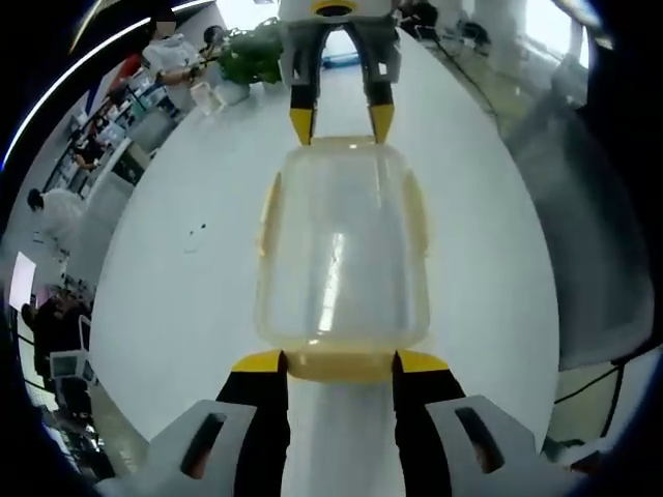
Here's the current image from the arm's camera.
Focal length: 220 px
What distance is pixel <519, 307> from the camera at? ~0.203 m.
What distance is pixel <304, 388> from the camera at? ~0.218 m.
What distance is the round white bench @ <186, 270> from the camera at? ~0.325 m.
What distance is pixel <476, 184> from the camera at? ~0.287 m.
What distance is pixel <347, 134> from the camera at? ~0.386 m.
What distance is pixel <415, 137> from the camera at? ~0.352 m.
